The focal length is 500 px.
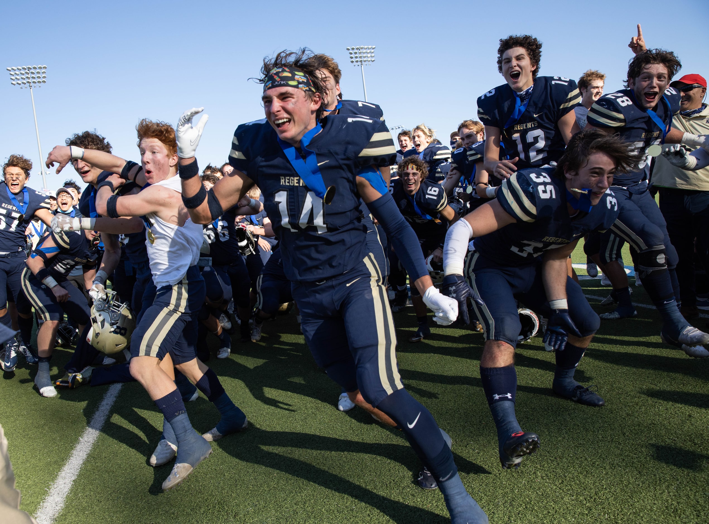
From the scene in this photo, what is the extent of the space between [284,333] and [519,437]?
415cm

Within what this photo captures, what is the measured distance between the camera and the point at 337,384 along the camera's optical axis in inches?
165

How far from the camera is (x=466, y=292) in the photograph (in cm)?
242

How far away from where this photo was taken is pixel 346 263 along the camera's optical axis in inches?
98.1

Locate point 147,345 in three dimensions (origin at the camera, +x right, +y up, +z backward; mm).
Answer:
(-1263, -512, -3061)

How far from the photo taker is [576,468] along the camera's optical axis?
2.62m

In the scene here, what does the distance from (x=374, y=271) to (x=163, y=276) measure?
4.93 ft

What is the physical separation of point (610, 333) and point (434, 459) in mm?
3380

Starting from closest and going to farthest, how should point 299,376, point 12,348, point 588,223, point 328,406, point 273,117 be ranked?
point 273,117, point 588,223, point 328,406, point 299,376, point 12,348

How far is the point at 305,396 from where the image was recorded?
13.6 feet

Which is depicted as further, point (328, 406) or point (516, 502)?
point (328, 406)

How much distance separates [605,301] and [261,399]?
13.5ft

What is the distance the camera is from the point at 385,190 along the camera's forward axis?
2488 mm

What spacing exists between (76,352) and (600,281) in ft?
22.8

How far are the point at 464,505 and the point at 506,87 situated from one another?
3.40 m

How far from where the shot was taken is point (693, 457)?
2607 millimetres

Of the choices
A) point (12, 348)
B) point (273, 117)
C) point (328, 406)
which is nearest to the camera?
point (273, 117)

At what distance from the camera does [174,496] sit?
2855 millimetres

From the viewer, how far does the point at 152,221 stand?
3234mm

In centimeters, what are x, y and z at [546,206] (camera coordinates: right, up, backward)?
(108, 31, -282)

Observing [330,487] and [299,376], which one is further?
[299,376]

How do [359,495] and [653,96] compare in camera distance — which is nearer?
[359,495]

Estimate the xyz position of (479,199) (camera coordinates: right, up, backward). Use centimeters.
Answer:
(136, 68, -546)
